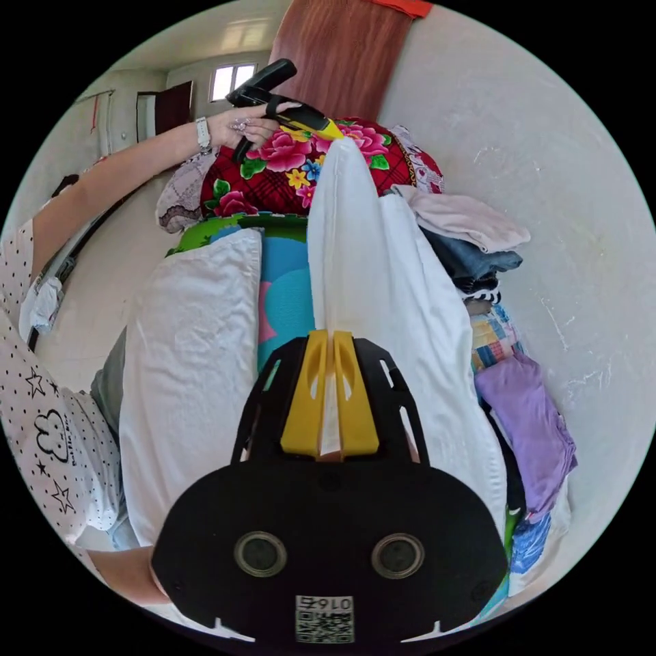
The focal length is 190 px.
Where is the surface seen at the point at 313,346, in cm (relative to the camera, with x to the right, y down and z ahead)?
(-0.9, 0.7, 10.1)

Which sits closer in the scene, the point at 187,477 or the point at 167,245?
the point at 187,477

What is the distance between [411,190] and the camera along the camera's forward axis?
0.366 m

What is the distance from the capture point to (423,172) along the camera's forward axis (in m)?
0.500

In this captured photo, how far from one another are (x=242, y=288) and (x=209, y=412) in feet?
0.668

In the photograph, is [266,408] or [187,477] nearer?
[266,408]

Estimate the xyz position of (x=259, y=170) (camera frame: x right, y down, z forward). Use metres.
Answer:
(-0.194, -0.447, 0.393)

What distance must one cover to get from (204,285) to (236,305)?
10.5cm

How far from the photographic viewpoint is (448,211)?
1.012ft

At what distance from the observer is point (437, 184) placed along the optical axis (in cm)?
52.5

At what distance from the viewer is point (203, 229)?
410 millimetres

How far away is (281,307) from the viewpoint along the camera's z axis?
0.322 m

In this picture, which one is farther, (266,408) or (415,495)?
(266,408)

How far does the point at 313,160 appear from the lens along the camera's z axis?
443mm

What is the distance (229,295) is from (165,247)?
0.363 m

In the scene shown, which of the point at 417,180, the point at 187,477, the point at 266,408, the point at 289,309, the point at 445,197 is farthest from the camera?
the point at 417,180

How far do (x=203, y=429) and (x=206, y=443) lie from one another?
19mm

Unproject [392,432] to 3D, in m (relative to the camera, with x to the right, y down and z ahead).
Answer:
(0.023, 0.035, 0.062)

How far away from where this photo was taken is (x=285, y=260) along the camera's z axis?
1.275 ft

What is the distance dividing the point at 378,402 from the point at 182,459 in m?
0.279

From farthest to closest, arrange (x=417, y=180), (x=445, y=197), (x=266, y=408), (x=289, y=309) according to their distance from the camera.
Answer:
(x=417, y=180) > (x=445, y=197) > (x=289, y=309) > (x=266, y=408)

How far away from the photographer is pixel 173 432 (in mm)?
193

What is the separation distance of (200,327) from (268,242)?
0.252m
